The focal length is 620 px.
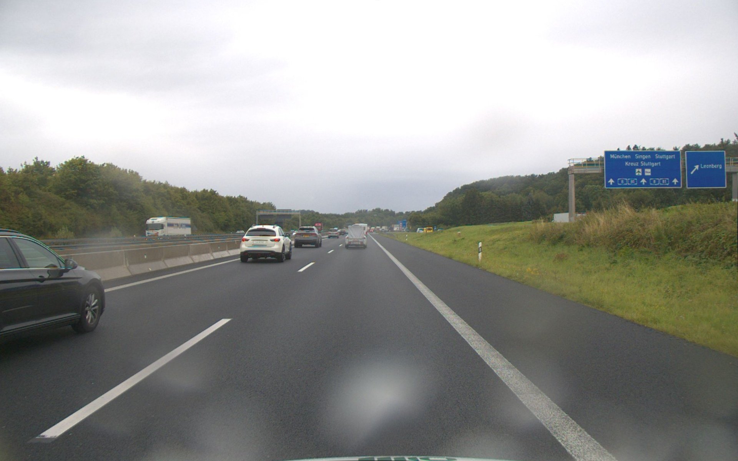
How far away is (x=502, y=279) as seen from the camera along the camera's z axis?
19.5 metres

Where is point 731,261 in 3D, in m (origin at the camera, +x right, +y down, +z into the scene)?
(9.06, 0.83, 15.76)

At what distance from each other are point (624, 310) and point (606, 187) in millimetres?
60598

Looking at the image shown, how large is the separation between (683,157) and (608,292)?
63.9 meters

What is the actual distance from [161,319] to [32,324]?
10.3 feet

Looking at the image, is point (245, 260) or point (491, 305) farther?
point (245, 260)

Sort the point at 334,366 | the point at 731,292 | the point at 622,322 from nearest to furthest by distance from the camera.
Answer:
1. the point at 334,366
2. the point at 622,322
3. the point at 731,292

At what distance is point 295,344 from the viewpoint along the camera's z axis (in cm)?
831

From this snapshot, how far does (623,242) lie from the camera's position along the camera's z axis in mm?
22866

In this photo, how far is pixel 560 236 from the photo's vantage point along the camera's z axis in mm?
30541

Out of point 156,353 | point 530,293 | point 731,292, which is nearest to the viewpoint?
point 156,353

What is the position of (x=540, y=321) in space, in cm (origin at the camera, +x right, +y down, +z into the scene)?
(279, 154, 1051)

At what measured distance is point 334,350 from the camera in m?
7.87

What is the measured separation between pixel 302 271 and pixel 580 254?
37.8 ft

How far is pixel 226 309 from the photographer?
11.7 m

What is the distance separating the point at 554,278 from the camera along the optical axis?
19.7 m

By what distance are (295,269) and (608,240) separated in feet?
40.6

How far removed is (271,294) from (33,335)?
23.2 ft

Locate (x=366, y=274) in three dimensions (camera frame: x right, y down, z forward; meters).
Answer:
(-0.28, 1.55, 21.30)

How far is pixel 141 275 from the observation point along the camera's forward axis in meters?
19.7

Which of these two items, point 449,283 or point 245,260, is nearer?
point 449,283

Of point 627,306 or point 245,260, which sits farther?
point 245,260

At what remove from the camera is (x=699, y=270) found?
53.0 ft
